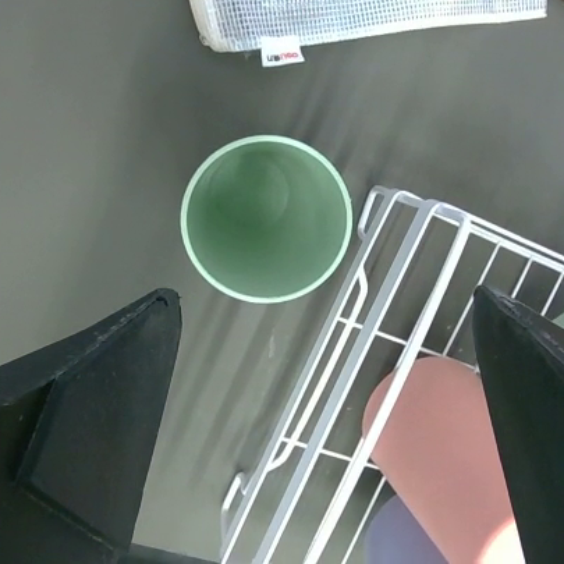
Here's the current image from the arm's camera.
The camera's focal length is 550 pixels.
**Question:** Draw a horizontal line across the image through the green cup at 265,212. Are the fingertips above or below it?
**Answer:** In the image, the fingertips are below the green cup at 265,212.

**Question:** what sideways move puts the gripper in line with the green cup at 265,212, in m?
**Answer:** Around 0.038 m to the left.

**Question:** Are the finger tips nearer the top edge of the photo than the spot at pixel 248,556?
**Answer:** Yep.

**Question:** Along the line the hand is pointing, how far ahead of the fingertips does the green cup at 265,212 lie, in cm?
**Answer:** Roughly 15.5 cm.

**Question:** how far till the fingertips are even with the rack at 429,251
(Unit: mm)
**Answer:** 153 mm more.

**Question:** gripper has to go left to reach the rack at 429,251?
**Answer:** nope

